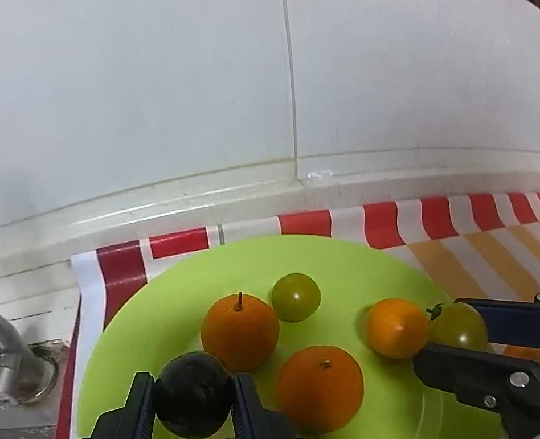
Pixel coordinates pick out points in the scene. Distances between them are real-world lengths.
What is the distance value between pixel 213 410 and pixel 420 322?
0.402 feet

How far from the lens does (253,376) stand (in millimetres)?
165

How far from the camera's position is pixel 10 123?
179 millimetres

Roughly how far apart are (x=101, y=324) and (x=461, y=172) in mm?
337

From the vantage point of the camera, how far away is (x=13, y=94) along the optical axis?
0.171 meters

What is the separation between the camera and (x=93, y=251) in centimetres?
22.3

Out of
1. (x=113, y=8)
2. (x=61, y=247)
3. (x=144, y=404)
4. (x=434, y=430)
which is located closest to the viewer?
(x=144, y=404)

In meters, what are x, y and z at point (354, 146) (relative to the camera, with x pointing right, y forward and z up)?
(0.069, 0.274, 0.060)

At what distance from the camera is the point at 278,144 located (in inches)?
9.99

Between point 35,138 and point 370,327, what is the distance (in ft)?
0.766

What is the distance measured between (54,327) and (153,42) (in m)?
0.203

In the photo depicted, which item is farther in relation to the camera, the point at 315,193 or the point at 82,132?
the point at 315,193

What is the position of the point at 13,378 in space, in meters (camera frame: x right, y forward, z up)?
(-0.141, 0.140, -0.084)

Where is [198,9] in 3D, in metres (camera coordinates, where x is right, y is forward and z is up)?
(-0.035, 0.189, 0.134)

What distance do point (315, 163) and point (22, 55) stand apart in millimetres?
219

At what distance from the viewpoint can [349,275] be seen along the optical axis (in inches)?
8.69

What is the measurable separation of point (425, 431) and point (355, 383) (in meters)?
0.050

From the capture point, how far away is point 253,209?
25.4 centimetres

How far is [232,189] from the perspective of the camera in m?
0.254

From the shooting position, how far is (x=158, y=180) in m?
0.238

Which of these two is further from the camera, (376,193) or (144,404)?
(376,193)

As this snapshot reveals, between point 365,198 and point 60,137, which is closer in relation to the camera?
point 60,137

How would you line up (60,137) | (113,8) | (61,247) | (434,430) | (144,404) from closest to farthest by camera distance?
(144,404) → (434,430) → (113,8) → (60,137) → (61,247)
